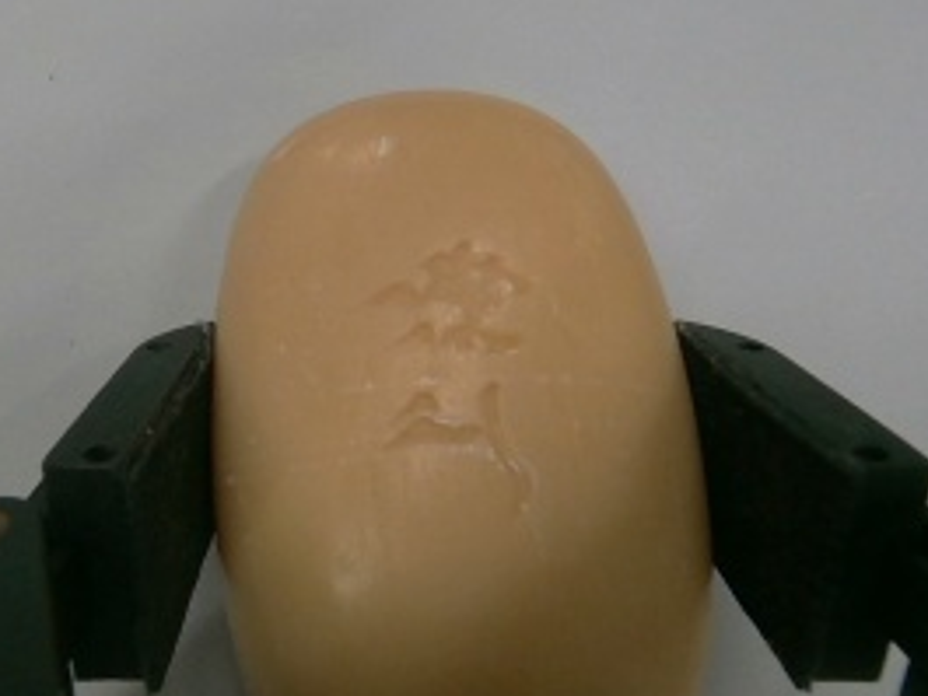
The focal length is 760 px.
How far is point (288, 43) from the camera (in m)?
0.140
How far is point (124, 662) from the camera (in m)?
0.069
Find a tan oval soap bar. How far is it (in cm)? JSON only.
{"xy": [460, 480], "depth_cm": 7.3}
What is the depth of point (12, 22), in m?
0.142
